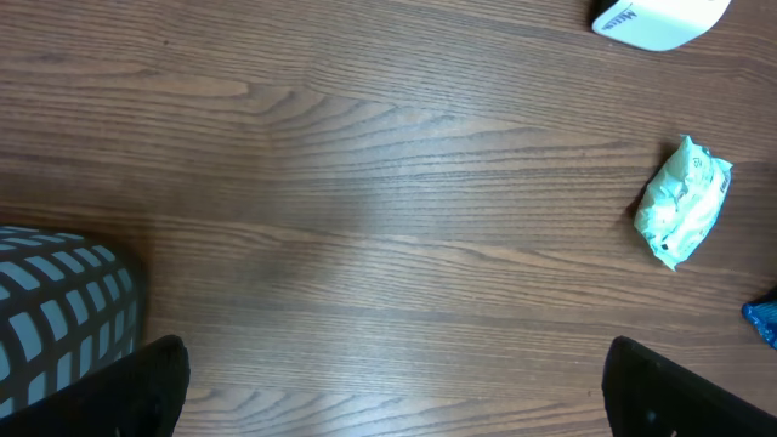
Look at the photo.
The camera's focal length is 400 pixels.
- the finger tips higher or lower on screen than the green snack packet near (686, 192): Lower
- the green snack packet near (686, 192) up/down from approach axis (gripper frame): 6.9 centimeters down
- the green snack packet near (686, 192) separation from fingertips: 40.4 centimeters
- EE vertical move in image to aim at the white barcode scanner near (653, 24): Up
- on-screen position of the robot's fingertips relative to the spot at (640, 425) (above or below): Above
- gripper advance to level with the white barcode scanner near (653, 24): 31.2 centimeters
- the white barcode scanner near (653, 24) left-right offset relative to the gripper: 23.0 centimeters to the right
